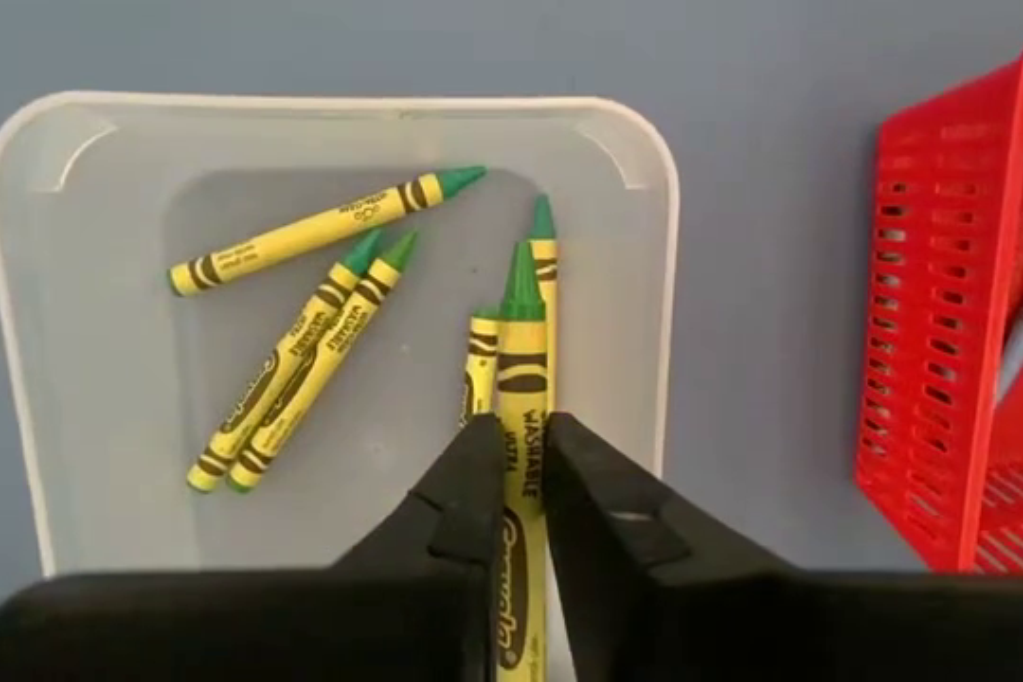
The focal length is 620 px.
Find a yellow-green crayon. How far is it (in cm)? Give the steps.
Location: (417, 196)
Edges: (171, 284), (484, 169)
Span in pixels = √((484 - 171)² + (284 - 169)²) = 333 px
Actual span ≈ 9.2 cm
Depth = focal length × actual span / span in pixels = 620 × 9.2 / 333 = 17.1 cm
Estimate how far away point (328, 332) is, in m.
0.173
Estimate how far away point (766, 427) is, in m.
0.205
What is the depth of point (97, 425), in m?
0.179
